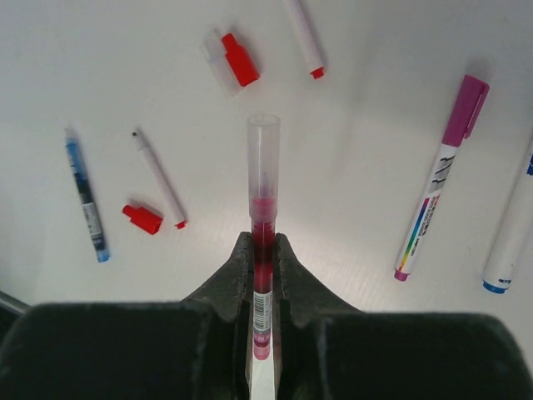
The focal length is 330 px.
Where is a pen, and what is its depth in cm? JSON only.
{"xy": [472, 92], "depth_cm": 19.1}
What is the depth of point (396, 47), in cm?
20.1
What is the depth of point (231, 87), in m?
0.234
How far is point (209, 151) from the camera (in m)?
0.251
